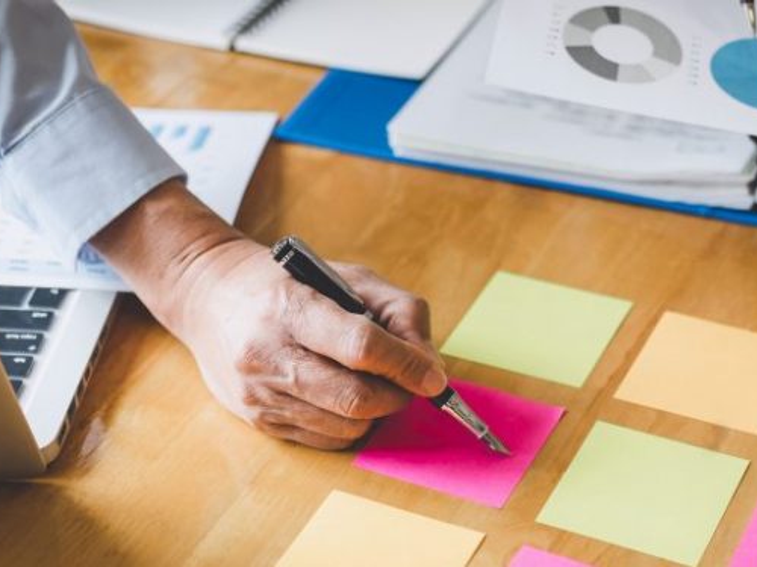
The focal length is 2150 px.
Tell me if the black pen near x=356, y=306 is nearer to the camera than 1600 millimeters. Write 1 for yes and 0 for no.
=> 1
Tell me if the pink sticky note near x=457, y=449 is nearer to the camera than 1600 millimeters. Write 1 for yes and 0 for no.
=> 1
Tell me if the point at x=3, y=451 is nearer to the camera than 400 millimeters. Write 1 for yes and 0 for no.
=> 0
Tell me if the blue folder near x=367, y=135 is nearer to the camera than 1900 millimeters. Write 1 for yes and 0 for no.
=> 1
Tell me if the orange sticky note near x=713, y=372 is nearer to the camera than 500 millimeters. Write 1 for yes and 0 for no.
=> 0
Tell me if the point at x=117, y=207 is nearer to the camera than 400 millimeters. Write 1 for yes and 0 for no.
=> 0
